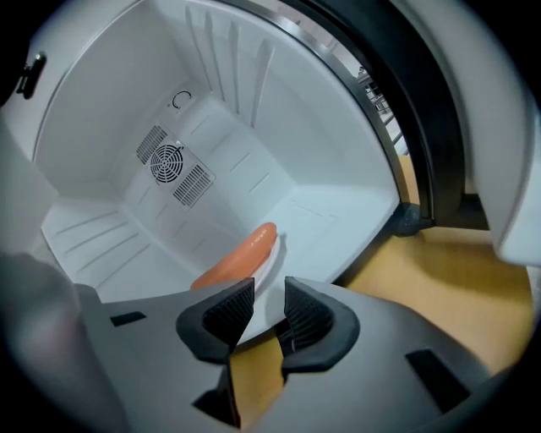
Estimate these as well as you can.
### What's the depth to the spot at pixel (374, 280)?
It's roughly 10 cm from the lens.

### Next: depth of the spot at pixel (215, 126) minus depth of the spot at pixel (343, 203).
About 9 cm further away.

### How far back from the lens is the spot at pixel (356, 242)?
That's 10 cm.

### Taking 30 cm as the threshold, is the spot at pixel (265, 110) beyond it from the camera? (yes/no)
no

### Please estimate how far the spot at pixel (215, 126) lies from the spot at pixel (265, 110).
Roughly 14 cm in a straight line.

